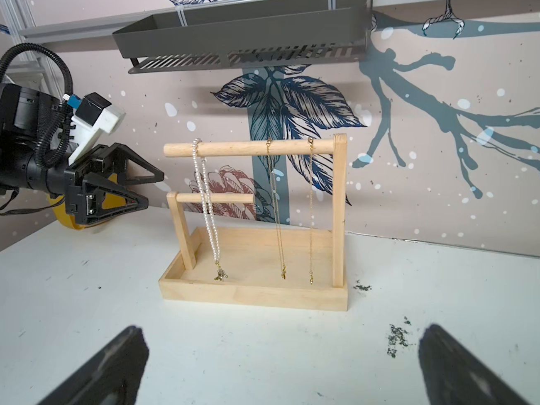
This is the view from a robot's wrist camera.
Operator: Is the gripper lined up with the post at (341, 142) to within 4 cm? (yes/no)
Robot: no
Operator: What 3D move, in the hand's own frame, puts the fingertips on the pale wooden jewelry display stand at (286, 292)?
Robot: right by 0.3 cm; down by 24.7 cm; forward by 24.9 cm
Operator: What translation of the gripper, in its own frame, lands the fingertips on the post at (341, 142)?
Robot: right by 6.8 cm; down by 2.4 cm; forward by 25.6 cm
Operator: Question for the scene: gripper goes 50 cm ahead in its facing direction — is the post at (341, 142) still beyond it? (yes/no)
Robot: no
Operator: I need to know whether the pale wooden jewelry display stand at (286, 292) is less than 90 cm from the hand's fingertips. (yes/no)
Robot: yes
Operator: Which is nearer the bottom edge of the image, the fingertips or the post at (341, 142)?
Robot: the fingertips
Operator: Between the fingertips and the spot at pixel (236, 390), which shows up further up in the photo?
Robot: the fingertips
